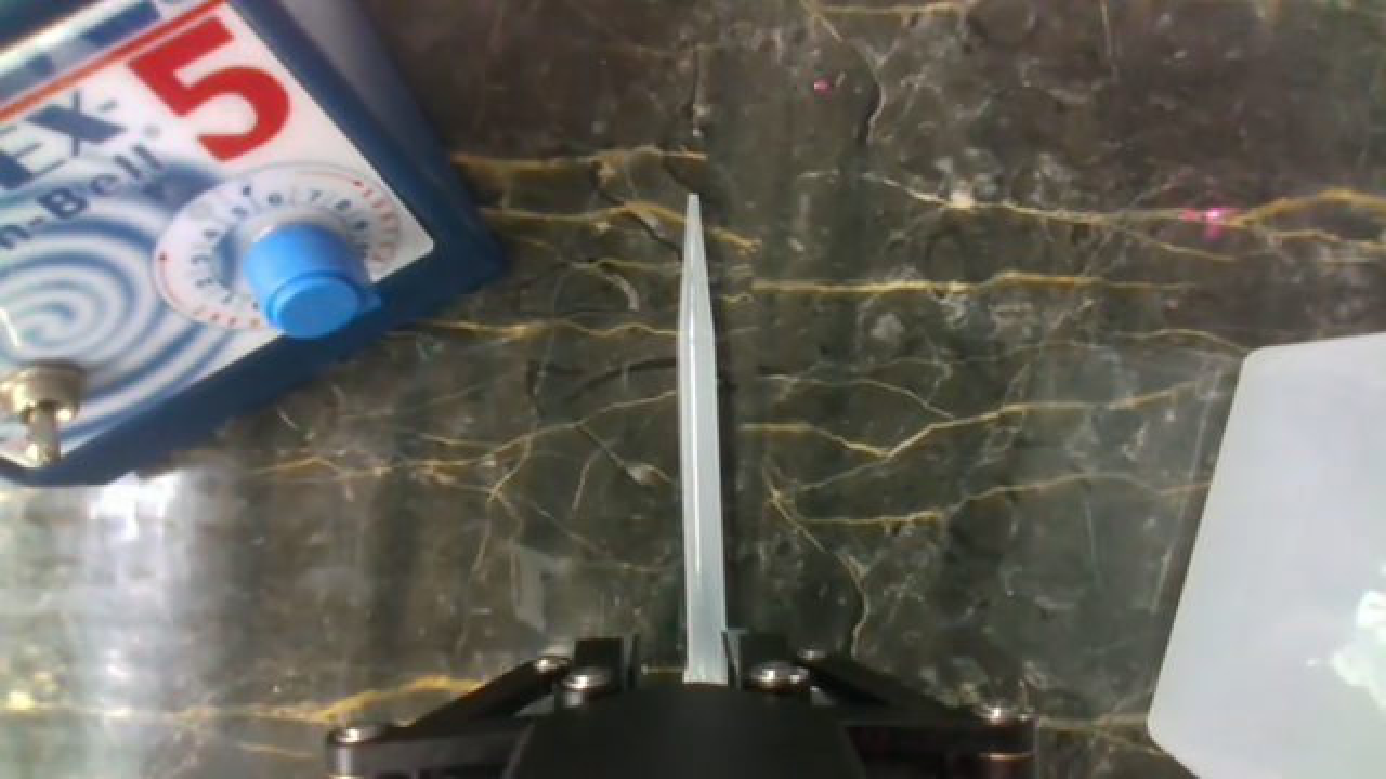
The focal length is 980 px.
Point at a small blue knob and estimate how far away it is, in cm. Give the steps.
Position in the image: (306, 271)
Edges: (283, 226), (335, 330)
Size in pixels = √((335 - 283)² + (330 - 226)²) = 116 px
Real size ≈ 2.3 cm
Distance from the camera = focal length × real size / size in pixels = 980 × 2.3 / 116 = 19.4 cm
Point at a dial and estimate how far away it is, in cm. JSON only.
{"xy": [325, 197], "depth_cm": 20.0}
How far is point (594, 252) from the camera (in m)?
0.276
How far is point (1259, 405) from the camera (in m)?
0.270
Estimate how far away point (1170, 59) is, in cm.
28.6
